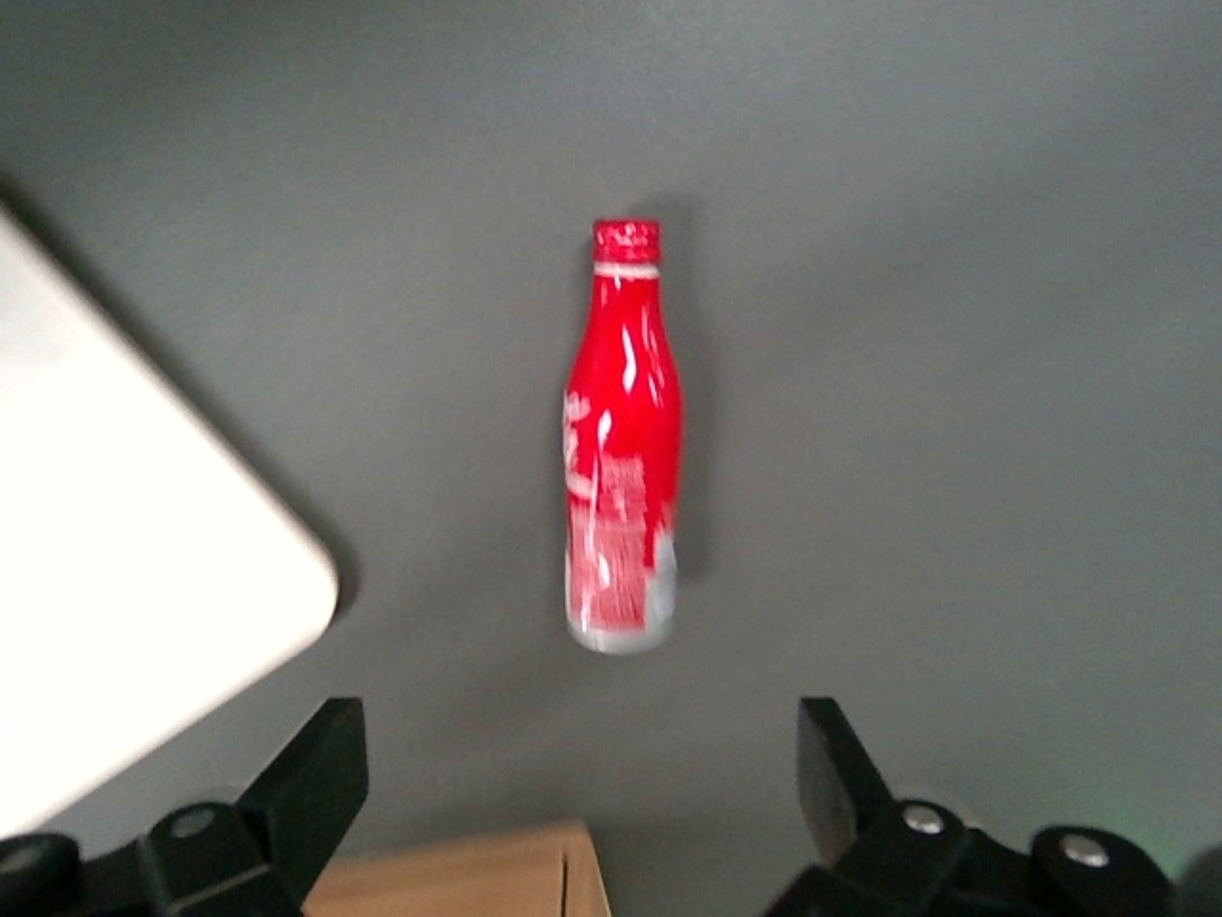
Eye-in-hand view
[request] real length of the whole coke bottle at (619,449), in inches? Digits only.
[reply] 7.6
[request] What's the straight distance from the tray at (115,572) over to the whole coke bottle at (619,449), in inches? Digits only.
[reply] 10.3
[request] Can I get the width of the whole coke bottle at (619,449), in inches? Digits only.
[reply] 2.1
